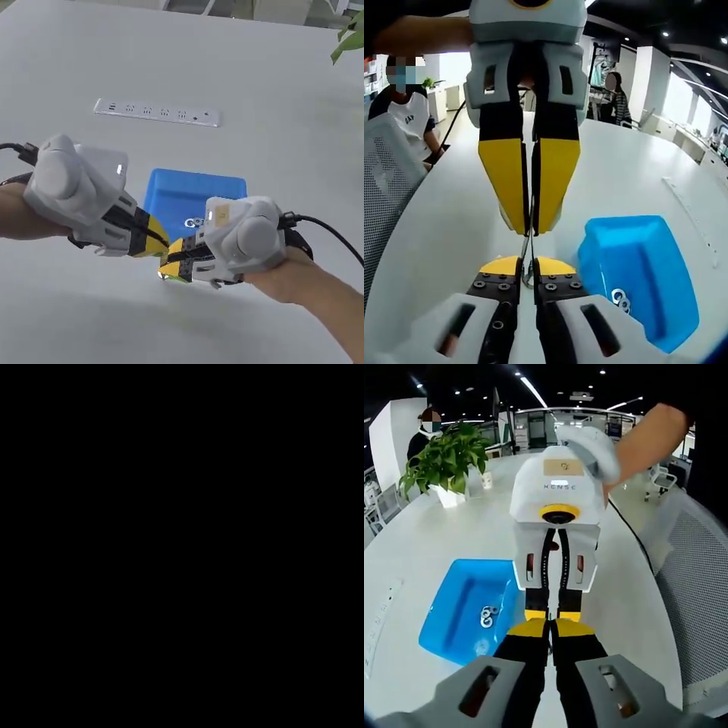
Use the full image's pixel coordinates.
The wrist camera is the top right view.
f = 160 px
### Determine whether the point at (531, 221) is positioned at a distance of less than 4 centimeters from the camera.
nope

### Find the distance between the point at (457, 148) and the point at (458, 63). Use a full sentence.
The distance separating the point at (457, 148) and the point at (458, 63) is roughly 455.3 centimeters.

### In three-dimensional space, how far apart are the point at (407, 127) and the point at (552, 63)? Use a full sentence.
In the real scene, the point at (407, 127) and the point at (552, 63) are separated by 79.4 centimeters, point to point.

### What distance is the point at (407, 127) from the camera at? Use a full sentence.
In this image, the depth of the point at (407, 127) is roughly 50.8 centimeters.

